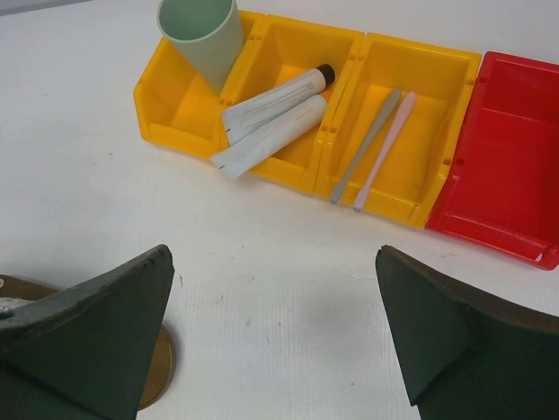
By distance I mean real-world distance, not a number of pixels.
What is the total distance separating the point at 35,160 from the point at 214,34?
1.171 feet

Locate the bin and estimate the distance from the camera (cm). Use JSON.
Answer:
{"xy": [160, 111], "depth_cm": 45.5}

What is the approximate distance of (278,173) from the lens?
39.8 centimetres

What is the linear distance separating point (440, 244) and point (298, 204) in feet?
0.539

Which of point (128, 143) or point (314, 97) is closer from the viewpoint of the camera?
point (314, 97)

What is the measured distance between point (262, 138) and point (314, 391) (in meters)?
0.275

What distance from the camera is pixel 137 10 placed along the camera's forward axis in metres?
0.562

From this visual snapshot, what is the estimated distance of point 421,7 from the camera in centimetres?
46.3

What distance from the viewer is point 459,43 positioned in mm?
439

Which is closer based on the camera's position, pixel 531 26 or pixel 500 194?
pixel 500 194

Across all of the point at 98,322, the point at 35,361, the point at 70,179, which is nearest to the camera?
the point at 35,361

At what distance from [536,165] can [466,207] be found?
0.291 feet

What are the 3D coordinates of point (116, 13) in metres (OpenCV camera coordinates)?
(-0.268, -0.322, 0.570)

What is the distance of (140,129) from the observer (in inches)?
17.53

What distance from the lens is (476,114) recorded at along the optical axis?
326 millimetres

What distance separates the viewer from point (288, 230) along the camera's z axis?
1.363ft

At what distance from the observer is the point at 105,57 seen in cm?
54.8

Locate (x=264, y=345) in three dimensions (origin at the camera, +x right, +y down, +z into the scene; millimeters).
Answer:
(-16, 150, 385)
